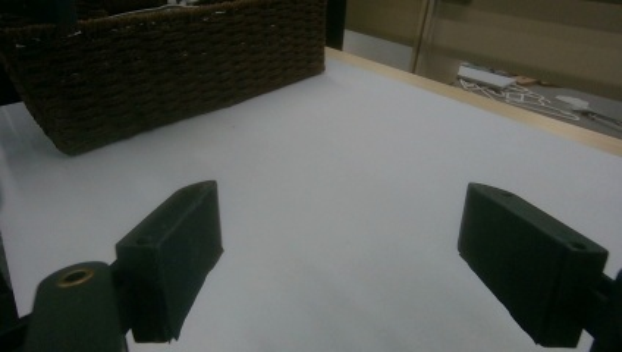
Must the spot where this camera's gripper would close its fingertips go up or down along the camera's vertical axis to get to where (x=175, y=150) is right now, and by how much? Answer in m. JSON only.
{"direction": "up", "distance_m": 0.034}

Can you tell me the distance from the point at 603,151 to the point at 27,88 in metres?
0.59

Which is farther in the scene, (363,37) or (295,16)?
(363,37)

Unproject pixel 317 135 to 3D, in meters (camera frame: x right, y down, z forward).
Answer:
(0.008, -0.047, 0.372)

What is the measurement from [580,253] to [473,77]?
8.381 feet

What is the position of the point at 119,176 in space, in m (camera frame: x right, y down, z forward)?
(-0.185, 0.001, 0.308)

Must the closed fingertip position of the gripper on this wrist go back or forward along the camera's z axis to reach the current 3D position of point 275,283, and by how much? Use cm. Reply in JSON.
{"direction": "forward", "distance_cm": 10.5}

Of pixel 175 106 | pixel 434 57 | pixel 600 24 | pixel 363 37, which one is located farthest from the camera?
pixel 363 37

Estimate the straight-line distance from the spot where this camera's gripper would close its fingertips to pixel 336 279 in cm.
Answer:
12.6

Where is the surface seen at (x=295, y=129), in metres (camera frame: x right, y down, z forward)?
(-0.018, -0.055, 0.382)

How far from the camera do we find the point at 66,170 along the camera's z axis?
31.4cm

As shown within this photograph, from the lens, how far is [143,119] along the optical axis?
0.36 m

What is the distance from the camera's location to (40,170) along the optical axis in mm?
314

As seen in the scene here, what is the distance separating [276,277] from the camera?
22.1 centimetres

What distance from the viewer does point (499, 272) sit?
8.1 centimetres

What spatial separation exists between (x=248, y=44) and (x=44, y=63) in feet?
0.70

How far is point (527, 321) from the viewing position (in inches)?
2.84

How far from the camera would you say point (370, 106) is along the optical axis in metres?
0.43

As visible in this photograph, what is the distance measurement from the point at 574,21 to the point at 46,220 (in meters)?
1.70

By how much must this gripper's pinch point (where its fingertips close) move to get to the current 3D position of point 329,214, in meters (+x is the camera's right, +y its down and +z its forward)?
(0.007, 0.026, 0.158)

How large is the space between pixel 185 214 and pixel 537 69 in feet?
5.68

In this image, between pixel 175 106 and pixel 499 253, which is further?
pixel 175 106

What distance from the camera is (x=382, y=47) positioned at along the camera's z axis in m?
2.19

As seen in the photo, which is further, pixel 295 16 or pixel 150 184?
pixel 295 16

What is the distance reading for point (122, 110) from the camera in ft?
1.14

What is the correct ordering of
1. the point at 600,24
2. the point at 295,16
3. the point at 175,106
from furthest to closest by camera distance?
the point at 600,24 → the point at 295,16 → the point at 175,106

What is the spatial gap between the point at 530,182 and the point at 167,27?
1.319ft
